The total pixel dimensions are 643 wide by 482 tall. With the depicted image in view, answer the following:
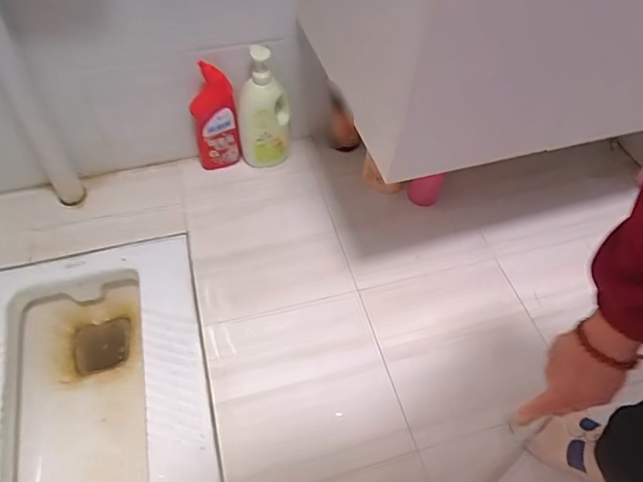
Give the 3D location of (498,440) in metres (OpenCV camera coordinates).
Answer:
(0.284, 0.319, 0.742)

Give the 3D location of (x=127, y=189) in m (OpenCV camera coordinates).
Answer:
(-0.428, -0.113, 1.026)

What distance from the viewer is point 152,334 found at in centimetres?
85.0

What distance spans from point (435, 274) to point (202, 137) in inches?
23.02

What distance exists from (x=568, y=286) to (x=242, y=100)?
0.761m

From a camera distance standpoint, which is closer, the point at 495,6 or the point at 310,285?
the point at 495,6

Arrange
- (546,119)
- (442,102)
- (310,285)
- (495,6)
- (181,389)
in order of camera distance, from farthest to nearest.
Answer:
(310,285)
(181,389)
(546,119)
(442,102)
(495,6)

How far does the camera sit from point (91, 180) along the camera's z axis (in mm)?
1017

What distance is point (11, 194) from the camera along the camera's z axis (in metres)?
1.017

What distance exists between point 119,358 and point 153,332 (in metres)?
0.182

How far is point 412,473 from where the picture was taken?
0.723 m

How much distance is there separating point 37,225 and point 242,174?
0.443 m

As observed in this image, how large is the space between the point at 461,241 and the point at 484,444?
40.7 centimetres

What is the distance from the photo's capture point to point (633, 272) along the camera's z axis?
41.0cm

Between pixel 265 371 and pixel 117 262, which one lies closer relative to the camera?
pixel 265 371

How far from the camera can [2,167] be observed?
0.983 metres

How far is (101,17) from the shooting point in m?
1.038

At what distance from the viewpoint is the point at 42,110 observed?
2.884ft

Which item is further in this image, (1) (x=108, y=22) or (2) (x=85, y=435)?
(1) (x=108, y=22)

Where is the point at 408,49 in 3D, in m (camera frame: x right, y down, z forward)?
(0.087, -0.192, 0.463)

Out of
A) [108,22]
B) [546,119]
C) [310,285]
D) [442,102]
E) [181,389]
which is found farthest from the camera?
[108,22]

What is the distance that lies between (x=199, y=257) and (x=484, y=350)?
0.580m

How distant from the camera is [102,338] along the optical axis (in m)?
0.969
